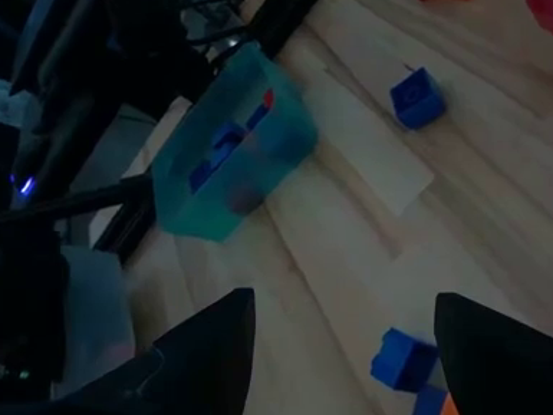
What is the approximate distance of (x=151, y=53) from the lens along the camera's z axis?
514 mm

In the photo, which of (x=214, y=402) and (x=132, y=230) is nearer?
(x=214, y=402)

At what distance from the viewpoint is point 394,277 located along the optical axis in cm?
32.8

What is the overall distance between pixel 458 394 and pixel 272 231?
0.364 metres

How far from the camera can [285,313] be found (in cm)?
39.8

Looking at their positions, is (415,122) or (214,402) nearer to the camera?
(214,402)

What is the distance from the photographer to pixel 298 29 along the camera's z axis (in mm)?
556

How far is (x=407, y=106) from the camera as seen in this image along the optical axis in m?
0.354

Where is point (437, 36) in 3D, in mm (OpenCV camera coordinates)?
(133, -141, 384)

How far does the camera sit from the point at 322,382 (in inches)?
13.41

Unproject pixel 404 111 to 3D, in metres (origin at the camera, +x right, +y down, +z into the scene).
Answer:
(0.097, -0.072, 0.351)

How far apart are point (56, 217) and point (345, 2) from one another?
427 mm

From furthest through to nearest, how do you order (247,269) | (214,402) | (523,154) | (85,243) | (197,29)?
(85,243) > (197,29) > (247,269) > (523,154) > (214,402)

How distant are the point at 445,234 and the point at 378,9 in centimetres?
25.7

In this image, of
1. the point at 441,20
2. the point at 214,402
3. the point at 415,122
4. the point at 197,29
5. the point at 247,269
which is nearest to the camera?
the point at 214,402

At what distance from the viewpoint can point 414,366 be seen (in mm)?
268

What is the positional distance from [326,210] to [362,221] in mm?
45

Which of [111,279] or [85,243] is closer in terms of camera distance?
[111,279]

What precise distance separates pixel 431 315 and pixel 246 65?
329 mm

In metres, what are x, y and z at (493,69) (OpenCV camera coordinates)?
(0.156, -0.099, 0.330)

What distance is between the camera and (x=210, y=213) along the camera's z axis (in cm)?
47.1

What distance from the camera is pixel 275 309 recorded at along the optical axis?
1.342ft

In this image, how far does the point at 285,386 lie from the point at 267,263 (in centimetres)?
11.7
